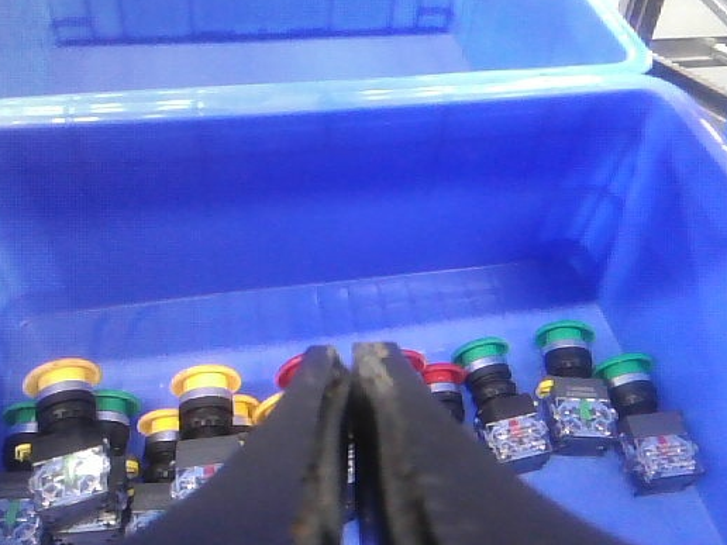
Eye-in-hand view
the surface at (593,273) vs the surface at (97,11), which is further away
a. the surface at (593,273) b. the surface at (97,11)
b. the surface at (97,11)
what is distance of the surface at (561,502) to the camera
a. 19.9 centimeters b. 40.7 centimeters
b. 40.7 centimeters
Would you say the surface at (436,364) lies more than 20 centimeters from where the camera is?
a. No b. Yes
b. Yes
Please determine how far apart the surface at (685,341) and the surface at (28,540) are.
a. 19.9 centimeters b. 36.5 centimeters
b. 36.5 centimeters
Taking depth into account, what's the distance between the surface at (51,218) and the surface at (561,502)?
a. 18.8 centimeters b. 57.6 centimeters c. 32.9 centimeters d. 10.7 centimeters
c. 32.9 centimeters
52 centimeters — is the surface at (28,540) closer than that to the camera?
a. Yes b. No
a. Yes
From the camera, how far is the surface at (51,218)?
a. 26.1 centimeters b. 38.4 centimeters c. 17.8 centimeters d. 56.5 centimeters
b. 38.4 centimeters
